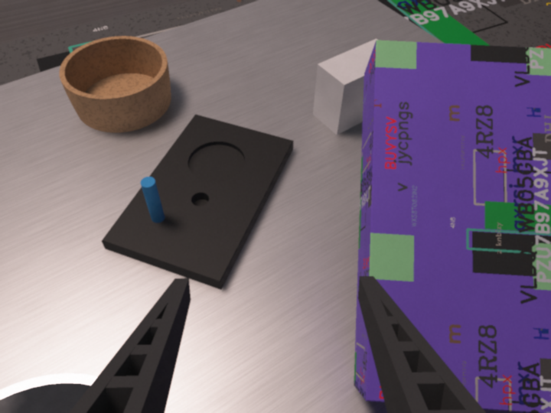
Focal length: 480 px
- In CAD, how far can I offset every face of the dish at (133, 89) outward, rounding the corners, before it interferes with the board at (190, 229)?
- 24mm
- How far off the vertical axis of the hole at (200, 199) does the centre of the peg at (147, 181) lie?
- 26mm
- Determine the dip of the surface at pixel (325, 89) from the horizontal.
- 90°
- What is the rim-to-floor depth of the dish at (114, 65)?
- 28mm
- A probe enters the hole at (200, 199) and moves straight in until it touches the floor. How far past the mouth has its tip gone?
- 7mm
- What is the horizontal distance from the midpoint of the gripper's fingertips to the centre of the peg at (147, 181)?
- 116mm
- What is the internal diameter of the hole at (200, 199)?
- 10mm
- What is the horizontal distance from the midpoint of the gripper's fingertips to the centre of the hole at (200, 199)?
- 118mm
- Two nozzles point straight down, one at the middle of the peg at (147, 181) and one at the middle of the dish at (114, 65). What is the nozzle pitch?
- 119mm
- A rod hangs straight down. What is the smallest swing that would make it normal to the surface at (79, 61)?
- 88°
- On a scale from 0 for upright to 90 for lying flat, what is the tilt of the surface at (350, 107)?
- 0°
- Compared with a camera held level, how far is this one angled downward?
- 51°
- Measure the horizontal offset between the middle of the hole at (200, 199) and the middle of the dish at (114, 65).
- 117mm
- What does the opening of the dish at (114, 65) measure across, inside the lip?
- 64mm
